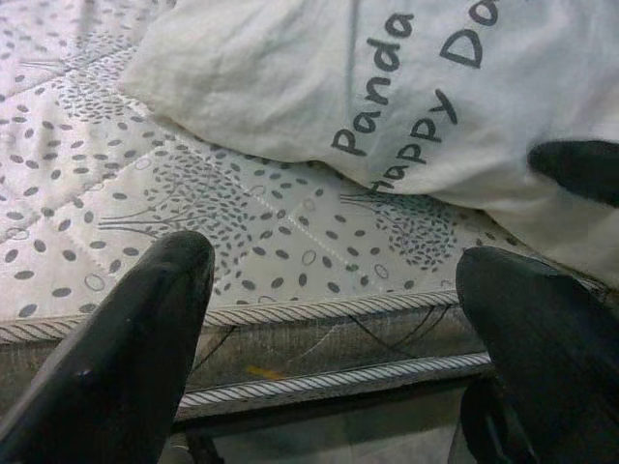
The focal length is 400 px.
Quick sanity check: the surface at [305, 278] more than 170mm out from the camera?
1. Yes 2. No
1.

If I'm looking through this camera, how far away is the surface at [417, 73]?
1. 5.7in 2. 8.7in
2.

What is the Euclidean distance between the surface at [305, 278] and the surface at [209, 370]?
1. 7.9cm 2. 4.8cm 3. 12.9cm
1.

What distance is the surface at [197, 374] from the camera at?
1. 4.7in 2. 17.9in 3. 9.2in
3.

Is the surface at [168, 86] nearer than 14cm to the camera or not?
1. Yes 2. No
2.

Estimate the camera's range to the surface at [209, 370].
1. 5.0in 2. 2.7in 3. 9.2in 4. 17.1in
3.

